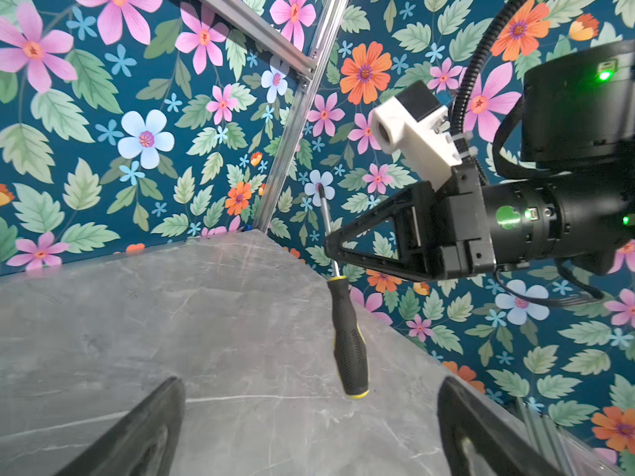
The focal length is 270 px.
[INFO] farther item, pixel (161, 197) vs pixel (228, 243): Pixel (228, 243).
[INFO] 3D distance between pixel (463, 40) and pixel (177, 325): 68.9 cm.
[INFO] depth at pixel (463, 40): 52.2 cm.
